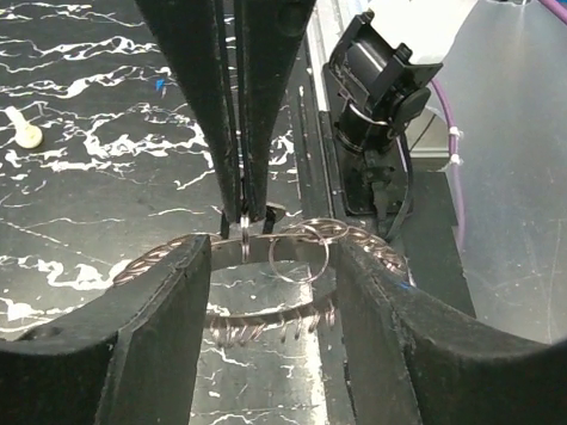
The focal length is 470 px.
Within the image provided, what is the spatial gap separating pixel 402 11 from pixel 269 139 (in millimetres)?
275

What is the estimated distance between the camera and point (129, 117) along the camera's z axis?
494 mm

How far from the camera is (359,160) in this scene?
1.622 ft

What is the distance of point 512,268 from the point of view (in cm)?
46.6

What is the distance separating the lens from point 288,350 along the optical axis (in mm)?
408

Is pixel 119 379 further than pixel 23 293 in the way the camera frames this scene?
No

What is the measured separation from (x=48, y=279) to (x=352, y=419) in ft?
0.944

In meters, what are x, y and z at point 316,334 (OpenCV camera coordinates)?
(0.029, 0.107, 0.418)

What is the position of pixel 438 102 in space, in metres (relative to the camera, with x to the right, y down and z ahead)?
(0.185, -0.132, 0.552)

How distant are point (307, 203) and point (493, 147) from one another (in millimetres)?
232

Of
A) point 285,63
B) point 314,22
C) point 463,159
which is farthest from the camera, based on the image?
point 314,22

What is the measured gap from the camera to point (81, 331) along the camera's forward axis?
7.4cm

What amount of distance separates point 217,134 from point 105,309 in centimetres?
6.4

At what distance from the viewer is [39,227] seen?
0.431m

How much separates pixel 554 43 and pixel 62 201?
2.102ft

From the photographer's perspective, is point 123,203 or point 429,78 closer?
point 429,78

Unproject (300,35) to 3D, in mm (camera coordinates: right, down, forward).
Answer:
(4, -43, 112)

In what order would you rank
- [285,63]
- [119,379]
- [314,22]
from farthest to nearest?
[314,22] → [285,63] → [119,379]

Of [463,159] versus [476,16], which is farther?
[476,16]

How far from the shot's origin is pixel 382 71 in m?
0.378

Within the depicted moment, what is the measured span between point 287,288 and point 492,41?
0.440 m

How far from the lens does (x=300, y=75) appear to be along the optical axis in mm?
548

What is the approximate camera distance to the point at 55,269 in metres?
0.416
